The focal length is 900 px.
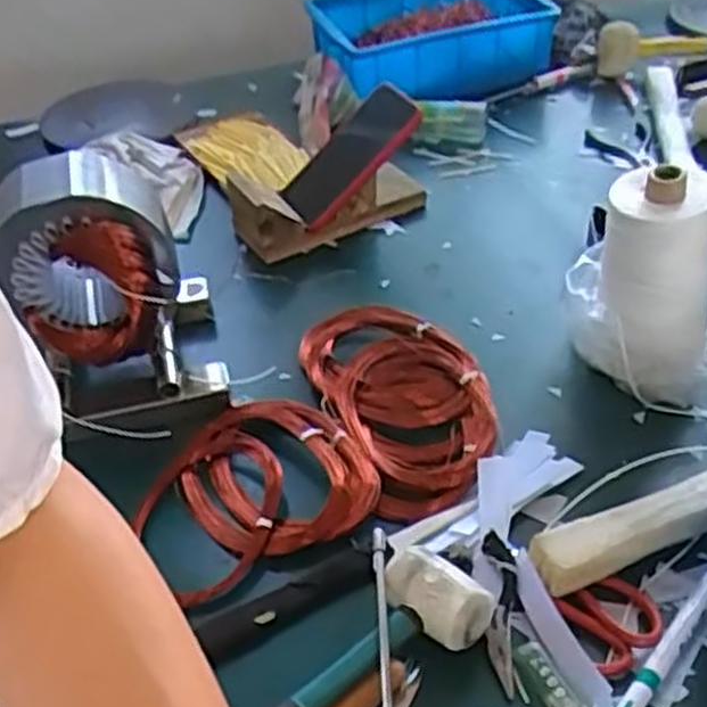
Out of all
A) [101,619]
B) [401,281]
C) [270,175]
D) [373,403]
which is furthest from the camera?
[270,175]

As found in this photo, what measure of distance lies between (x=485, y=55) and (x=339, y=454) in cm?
65.4

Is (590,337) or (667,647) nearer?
(667,647)

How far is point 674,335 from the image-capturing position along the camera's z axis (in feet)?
2.424

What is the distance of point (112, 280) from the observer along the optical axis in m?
0.716

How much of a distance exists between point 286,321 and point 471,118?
35.7 cm

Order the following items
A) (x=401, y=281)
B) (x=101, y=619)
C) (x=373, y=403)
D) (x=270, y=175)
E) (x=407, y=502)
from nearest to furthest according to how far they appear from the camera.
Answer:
(x=101, y=619)
(x=407, y=502)
(x=373, y=403)
(x=401, y=281)
(x=270, y=175)

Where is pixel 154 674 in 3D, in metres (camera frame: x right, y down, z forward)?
(-0.060, 0.097, 0.260)

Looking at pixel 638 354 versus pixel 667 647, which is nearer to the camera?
pixel 667 647

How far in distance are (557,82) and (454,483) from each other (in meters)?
0.676

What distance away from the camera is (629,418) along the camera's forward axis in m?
0.766

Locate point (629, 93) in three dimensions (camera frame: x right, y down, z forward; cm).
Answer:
(34.0, -30.9, 117.9)

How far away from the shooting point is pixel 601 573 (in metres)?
0.603

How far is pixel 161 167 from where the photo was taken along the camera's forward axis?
3.493ft

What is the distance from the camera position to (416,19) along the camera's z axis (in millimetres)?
1177

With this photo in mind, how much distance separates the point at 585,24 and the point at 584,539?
836mm

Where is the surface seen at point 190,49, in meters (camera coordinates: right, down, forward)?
(-0.257, -0.467, 1.552)

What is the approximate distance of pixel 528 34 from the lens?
1189 millimetres

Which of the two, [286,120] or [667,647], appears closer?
[667,647]

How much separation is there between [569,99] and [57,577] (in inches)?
41.34

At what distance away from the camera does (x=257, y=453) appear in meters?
0.719

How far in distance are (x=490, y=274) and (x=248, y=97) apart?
44.7 cm

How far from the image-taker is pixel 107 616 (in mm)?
270
